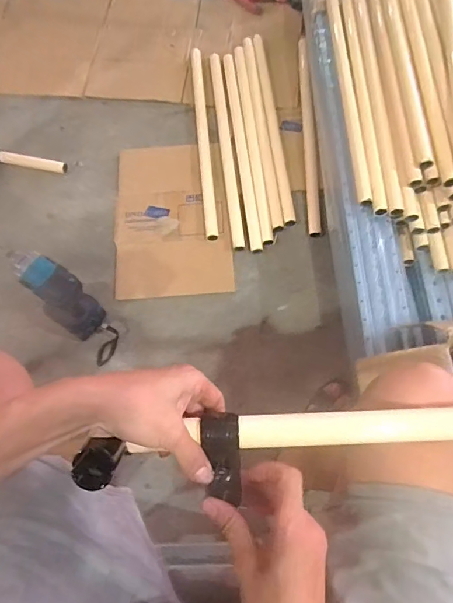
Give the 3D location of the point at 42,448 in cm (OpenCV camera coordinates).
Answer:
(-13.0, 10.3, 32.3)

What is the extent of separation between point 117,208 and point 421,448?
87.2 centimetres

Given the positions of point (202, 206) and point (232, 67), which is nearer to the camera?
point (202, 206)

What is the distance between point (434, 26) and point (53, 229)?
924 mm

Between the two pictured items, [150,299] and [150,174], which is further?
[150,174]

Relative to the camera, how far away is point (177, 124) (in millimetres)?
1167

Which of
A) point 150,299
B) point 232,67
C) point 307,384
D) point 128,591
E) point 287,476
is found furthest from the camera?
point 232,67

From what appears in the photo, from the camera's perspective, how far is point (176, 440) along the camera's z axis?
351mm

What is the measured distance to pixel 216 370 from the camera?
36.65 inches

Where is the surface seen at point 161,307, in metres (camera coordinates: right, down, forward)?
(-0.140, 0.013, 0.993)

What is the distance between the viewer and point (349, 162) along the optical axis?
91.9 centimetres

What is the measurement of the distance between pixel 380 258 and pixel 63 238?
70.0cm

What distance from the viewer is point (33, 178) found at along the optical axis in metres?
1.096

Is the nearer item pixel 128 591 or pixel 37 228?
pixel 128 591

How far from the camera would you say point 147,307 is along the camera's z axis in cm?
99.3

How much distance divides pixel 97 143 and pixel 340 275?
0.691 m

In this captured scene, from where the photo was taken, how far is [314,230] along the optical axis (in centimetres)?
102.0

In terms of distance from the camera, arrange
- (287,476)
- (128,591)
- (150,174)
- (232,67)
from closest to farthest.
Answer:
1. (287,476)
2. (128,591)
3. (150,174)
4. (232,67)

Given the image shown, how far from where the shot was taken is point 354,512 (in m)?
0.398

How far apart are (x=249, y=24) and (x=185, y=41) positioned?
7.19 inches

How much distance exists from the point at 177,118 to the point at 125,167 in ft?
0.643

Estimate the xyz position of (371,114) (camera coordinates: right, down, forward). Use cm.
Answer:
(29.5, -38.1, 93.2)

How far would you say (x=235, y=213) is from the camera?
1049mm
